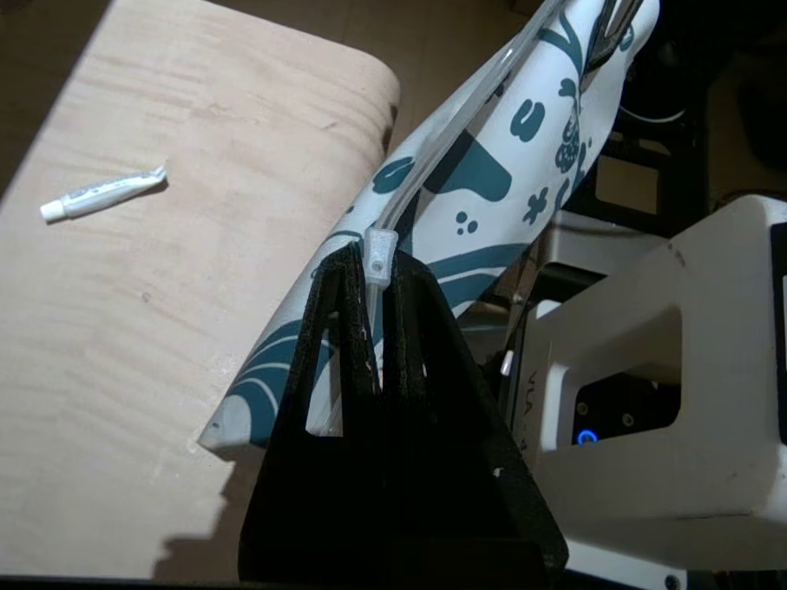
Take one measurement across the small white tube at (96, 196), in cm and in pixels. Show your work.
True span ≈ 7.1 cm
Opposite edges: (41, 214), (165, 175)
Apparent span = sqrt((165 - 41)^2 + (214 - 175)^2) = 130 px
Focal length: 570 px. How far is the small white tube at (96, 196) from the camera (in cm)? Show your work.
Depth = focal length * true span / apparent span = 570 * 7.1 / 130 = 31.1 cm
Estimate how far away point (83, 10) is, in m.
0.373
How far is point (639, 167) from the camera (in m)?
0.528
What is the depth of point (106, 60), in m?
0.363
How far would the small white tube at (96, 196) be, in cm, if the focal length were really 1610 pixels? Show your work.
Depth = focal length * true span / apparent span = 1610 * 7.1 / 130 = 87.9 cm
